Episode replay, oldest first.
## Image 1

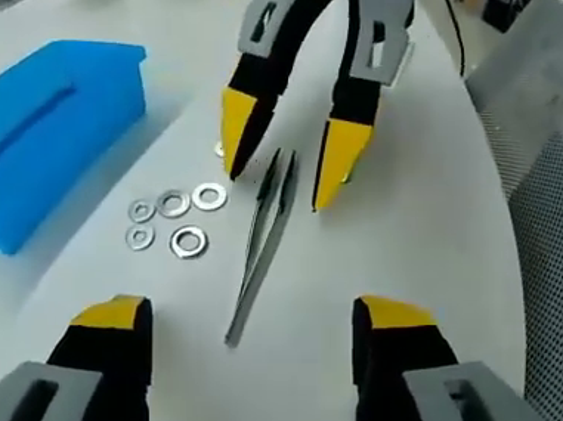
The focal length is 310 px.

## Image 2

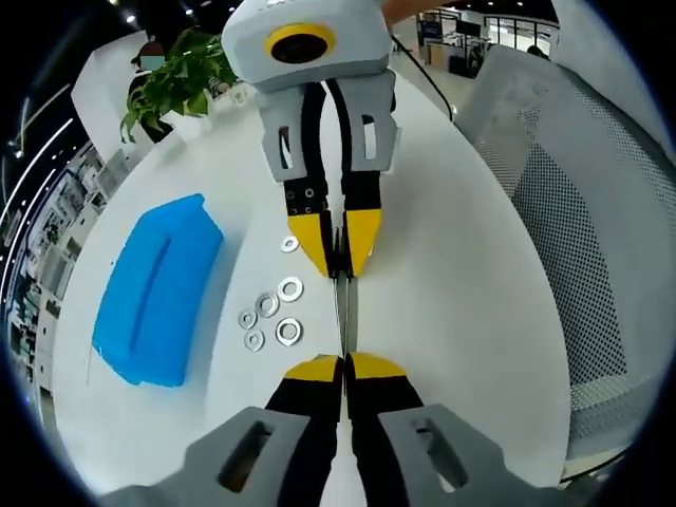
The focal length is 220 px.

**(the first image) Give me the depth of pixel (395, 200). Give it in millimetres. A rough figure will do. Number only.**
185

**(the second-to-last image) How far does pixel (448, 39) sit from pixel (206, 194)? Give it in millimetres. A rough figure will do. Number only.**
4131

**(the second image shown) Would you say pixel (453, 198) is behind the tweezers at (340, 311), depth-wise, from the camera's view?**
Yes.

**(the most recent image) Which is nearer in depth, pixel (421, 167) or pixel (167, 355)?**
pixel (167, 355)

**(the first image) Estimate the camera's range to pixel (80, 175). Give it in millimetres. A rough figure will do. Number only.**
172

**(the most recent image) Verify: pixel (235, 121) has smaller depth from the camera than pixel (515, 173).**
No.

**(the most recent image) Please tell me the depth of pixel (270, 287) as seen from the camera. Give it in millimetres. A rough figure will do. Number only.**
161

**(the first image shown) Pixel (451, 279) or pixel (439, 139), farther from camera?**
pixel (439, 139)

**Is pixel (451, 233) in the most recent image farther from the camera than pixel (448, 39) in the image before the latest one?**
No.

